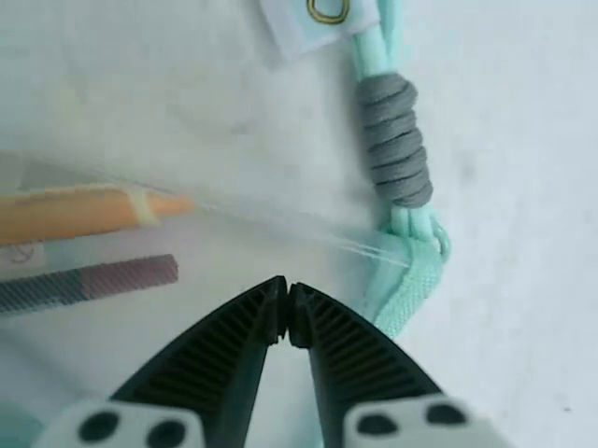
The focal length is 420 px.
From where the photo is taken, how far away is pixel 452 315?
0.194 m

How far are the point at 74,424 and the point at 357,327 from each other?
0.064m

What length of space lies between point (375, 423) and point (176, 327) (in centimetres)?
12.3

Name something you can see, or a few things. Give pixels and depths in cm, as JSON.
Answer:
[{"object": "grey knot", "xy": [397, 140], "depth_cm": 15.2}]

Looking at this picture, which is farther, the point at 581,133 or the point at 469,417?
the point at 581,133

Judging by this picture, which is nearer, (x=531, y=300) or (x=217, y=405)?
(x=217, y=405)

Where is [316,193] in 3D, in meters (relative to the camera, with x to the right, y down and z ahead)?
(0.004, -0.012, 0.167)

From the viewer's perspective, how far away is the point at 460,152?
166 mm

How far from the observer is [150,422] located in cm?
7.3

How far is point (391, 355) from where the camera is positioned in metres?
0.097

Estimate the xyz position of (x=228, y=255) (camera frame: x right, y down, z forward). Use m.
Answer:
(-0.032, 0.013, 0.171)

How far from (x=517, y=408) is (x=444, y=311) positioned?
0.073m

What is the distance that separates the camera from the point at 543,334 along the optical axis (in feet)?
0.652

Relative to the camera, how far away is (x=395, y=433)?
0.073 meters

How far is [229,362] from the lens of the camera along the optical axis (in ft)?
0.315

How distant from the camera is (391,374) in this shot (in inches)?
3.58

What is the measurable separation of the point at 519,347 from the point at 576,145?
0.097 metres

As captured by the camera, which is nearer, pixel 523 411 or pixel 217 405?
pixel 217 405
